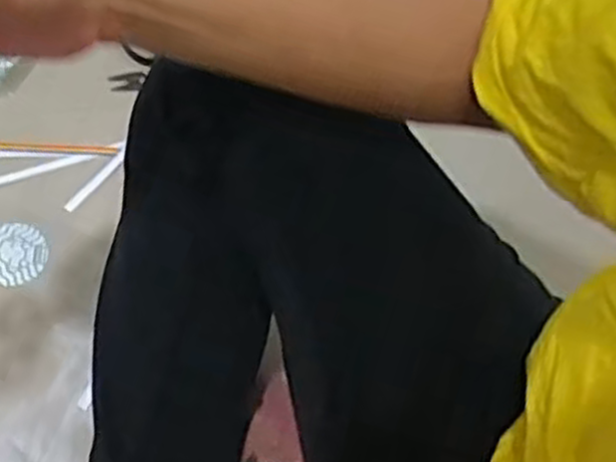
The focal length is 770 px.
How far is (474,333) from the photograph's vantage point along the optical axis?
53.3cm

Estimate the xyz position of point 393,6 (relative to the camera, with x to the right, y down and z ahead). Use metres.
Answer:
(0.044, -0.125, 0.439)

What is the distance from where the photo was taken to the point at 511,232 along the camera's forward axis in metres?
0.82

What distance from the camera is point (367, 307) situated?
0.53 m

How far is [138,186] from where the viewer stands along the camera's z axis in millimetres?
513

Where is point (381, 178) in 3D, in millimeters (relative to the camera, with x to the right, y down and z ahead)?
(45, -37, 552)

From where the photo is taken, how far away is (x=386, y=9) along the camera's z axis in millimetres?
436

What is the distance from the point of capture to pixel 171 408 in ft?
1.71

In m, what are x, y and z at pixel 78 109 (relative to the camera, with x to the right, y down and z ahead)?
(-0.255, -0.135, 0.812)

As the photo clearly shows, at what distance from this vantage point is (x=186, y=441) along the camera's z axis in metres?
0.52

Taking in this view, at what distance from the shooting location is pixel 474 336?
0.53 metres

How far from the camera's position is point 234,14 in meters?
0.38
